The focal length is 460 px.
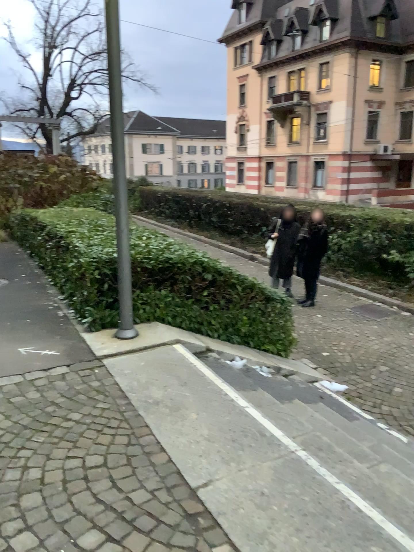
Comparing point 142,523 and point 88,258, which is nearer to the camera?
point 142,523

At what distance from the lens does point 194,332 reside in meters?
4.59

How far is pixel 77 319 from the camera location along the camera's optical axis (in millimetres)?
4422

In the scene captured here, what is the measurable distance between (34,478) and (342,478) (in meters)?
1.56

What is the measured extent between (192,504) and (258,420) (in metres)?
0.79

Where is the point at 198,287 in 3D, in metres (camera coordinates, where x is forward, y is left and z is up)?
(4.81, 0.08, -0.18)

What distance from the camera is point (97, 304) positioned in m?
4.48

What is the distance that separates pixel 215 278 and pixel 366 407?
199 centimetres

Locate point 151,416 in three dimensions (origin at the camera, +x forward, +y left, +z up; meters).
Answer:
(2.88, 0.35, -0.92)

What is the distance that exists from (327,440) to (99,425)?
55.5 inches

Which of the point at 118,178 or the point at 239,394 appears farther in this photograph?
the point at 118,178

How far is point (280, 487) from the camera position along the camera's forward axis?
226cm

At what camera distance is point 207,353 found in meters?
4.13

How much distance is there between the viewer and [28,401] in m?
3.03

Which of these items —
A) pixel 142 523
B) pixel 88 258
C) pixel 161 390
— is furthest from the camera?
pixel 88 258

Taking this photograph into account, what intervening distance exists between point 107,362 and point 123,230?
1.09m

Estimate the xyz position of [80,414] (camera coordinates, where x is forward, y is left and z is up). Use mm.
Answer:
(2885, 795, -907)

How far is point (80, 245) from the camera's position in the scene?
4.68 m

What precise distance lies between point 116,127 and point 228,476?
2.68 metres

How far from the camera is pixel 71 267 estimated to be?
15.1 feet

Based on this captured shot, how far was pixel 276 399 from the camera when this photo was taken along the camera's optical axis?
3.48m

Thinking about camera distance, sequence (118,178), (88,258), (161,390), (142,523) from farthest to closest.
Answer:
(88,258), (118,178), (161,390), (142,523)

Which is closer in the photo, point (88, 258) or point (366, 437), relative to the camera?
point (366, 437)
